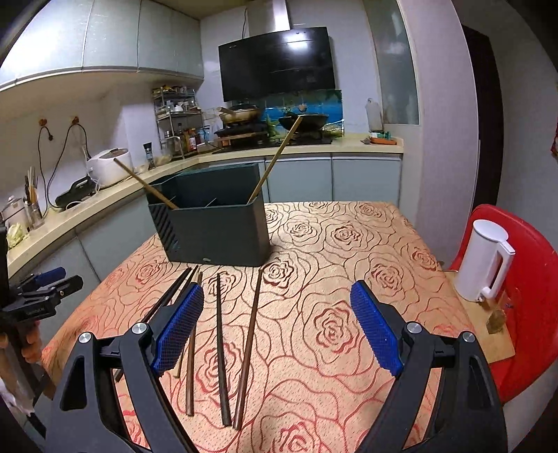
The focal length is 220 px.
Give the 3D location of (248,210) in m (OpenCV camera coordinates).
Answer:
(-0.043, -0.026, 0.314)

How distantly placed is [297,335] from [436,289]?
21.7cm

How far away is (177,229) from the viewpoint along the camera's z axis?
35.5cm

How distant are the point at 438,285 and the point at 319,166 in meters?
0.932

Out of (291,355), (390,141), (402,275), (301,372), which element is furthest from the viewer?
(390,141)

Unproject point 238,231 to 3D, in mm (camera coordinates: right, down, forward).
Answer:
(-60, 4, 332)

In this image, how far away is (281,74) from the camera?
1243 mm

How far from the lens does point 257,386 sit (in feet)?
0.569

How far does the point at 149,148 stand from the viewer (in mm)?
1150

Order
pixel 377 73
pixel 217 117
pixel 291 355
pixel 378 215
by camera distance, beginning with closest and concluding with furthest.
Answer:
pixel 291 355, pixel 378 215, pixel 377 73, pixel 217 117

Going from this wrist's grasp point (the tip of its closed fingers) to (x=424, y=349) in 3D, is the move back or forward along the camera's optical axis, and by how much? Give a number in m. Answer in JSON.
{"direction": "back", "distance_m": 0.075}

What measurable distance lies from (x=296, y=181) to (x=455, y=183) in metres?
0.825

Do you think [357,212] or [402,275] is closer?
[402,275]

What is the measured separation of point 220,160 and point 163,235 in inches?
37.18

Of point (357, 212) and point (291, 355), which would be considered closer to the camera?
point (291, 355)

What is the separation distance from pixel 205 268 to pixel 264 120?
1.498 meters

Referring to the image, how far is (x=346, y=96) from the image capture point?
1.308m

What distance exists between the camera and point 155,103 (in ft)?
3.924

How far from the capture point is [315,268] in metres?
0.340

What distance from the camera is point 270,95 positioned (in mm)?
1436

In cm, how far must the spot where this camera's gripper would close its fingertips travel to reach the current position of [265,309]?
16.1

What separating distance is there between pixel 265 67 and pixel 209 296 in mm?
1573

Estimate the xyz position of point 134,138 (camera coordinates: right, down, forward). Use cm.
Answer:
(-94.4, -59.8, 109.4)

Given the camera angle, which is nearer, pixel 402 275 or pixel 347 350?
pixel 347 350

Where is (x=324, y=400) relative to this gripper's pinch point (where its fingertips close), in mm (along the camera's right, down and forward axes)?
(43, 126, 22)

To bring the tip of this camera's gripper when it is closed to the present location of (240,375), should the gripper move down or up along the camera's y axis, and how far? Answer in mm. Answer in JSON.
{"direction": "down", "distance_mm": 119}

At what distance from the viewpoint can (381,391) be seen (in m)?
0.146
